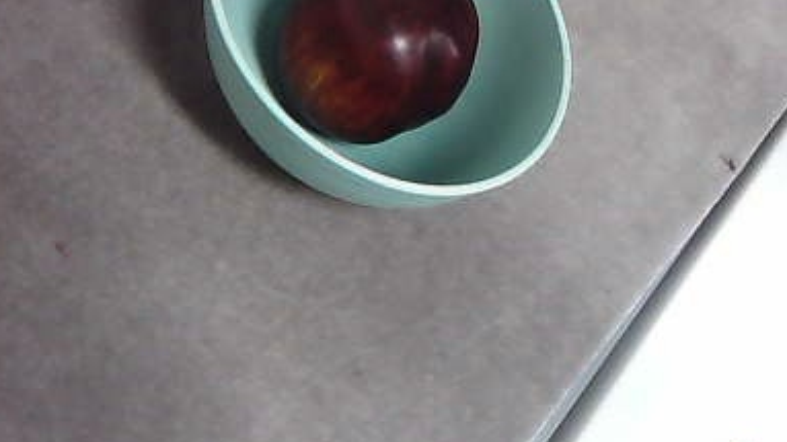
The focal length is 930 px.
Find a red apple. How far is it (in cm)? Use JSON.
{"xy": [381, 29], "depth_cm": 27.8}
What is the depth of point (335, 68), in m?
0.284
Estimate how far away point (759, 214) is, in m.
0.418
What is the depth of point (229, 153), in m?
0.304
